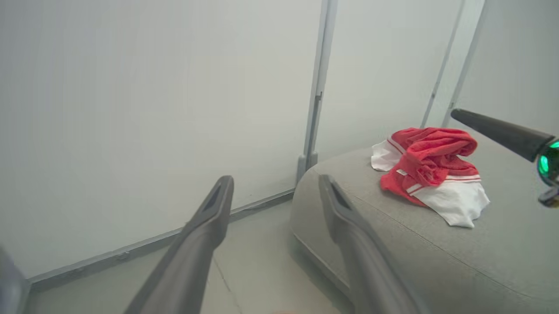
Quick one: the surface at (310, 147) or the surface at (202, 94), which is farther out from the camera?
The surface at (310, 147)
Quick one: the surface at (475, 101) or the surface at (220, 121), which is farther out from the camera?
The surface at (475, 101)
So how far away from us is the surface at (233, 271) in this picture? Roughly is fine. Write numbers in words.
Sixty-three centimetres
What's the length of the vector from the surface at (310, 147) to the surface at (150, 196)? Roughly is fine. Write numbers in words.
Sixty centimetres
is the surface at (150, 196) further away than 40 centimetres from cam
Yes
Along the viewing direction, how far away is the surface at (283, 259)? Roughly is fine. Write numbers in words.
Sixty-eight centimetres
